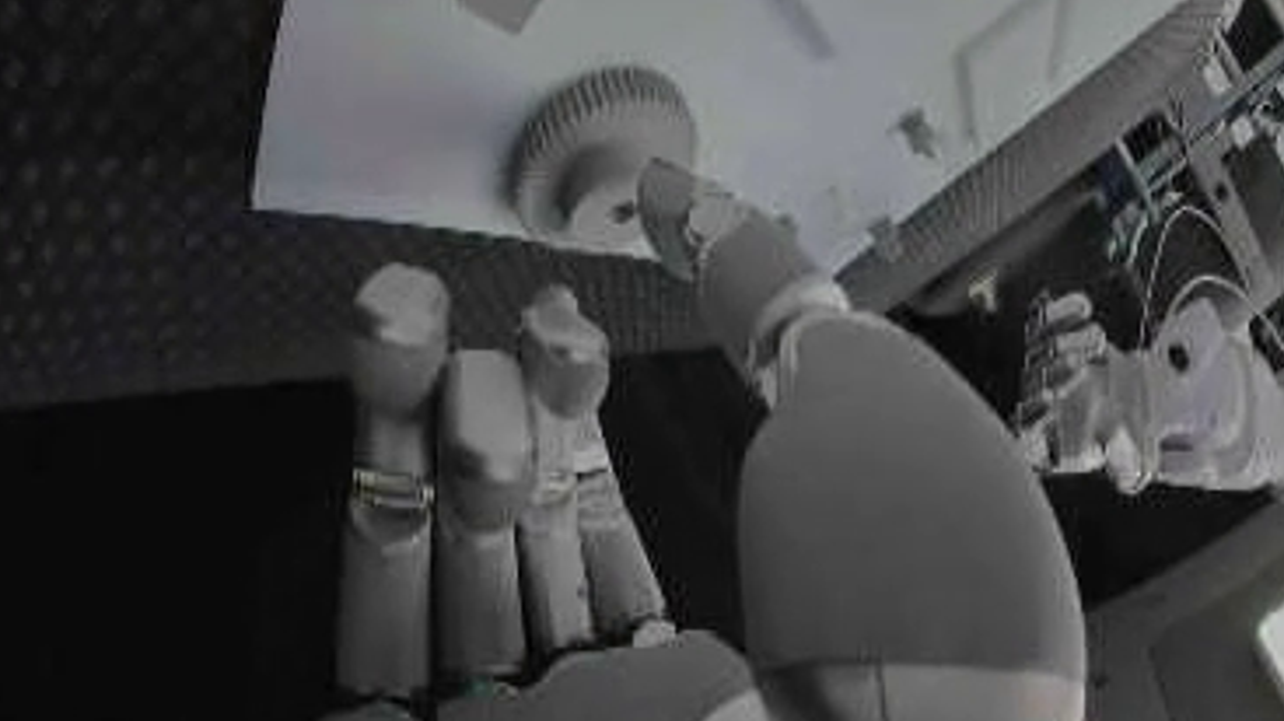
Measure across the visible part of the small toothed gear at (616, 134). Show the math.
Real span ≈ 5.4 cm
Opposite edges: (541, 235), (659, 78)
Apparent span = √((659 - 541)² + (235 - 78)²) = 196 px
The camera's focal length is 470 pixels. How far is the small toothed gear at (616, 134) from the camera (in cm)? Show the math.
Depth = focal length × real span / apparent span = 470 × 5.4 / 196 = 12.9 cm
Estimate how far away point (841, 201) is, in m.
0.24
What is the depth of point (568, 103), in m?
0.12
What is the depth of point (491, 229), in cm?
15.4
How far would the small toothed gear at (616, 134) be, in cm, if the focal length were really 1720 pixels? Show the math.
Depth = focal length × real span / apparent span = 1720 × 5.4 / 196 = 47.4 cm
